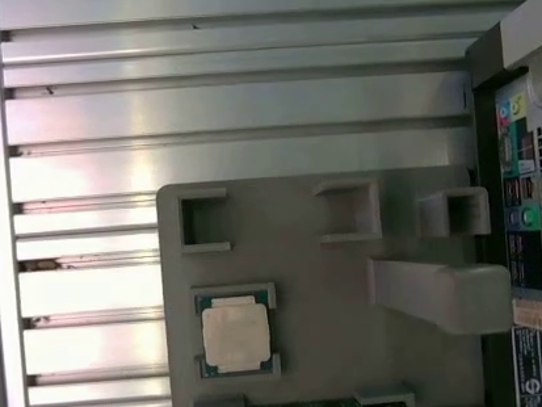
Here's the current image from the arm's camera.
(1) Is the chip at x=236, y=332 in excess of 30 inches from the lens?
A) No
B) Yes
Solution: A)
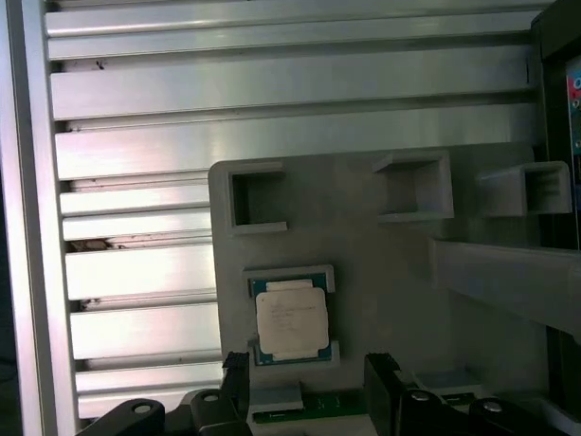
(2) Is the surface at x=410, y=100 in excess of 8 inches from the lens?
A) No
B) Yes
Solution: B)
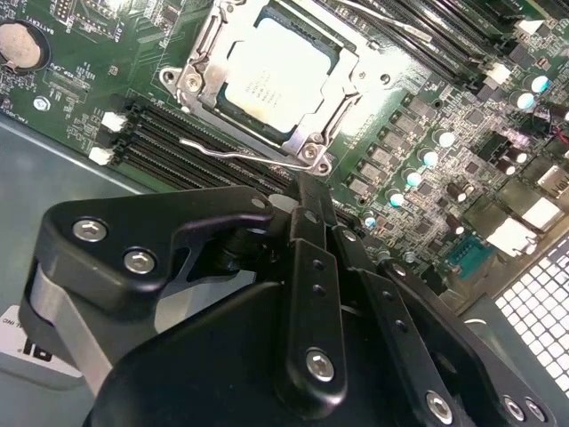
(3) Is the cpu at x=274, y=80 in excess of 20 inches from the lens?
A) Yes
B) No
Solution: B)
